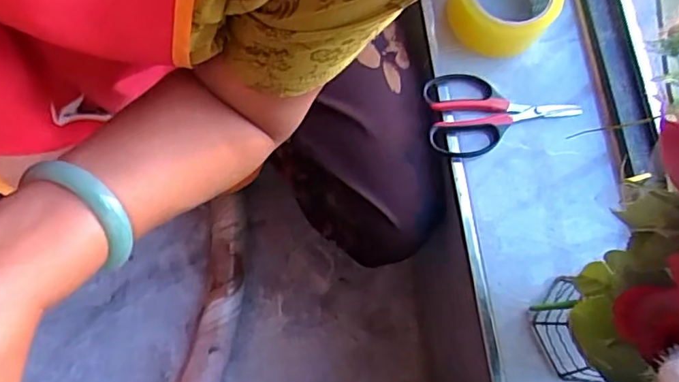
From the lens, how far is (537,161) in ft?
1.689

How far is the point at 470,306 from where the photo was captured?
1.638 ft

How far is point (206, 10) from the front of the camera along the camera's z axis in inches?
9.45

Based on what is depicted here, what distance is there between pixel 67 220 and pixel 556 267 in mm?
414

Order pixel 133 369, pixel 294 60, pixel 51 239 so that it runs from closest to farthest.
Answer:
pixel 51 239 < pixel 294 60 < pixel 133 369

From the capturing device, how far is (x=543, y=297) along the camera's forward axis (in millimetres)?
488

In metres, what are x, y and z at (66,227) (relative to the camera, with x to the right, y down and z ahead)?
(-0.128, 0.017, 0.254)

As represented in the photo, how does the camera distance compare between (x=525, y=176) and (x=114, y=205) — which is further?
(x=525, y=176)

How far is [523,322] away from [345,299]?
292 mm

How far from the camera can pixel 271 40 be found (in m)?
0.266

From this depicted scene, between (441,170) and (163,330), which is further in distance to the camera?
(163,330)

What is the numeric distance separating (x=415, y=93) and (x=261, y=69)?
270mm

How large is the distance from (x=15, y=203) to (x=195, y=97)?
0.113m

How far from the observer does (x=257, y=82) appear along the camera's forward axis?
302 mm

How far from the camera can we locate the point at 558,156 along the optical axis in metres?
0.519

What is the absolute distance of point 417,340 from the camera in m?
0.737

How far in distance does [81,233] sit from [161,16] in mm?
108

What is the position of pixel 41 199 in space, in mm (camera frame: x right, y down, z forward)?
(-142, 4, 258)

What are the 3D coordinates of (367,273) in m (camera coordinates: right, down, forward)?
(0.038, 0.113, 0.736)

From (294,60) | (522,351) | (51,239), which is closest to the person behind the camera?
(51,239)

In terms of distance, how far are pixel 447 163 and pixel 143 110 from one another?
0.303m

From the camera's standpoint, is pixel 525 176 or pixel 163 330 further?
pixel 163 330

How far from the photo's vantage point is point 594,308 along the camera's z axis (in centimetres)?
28.8
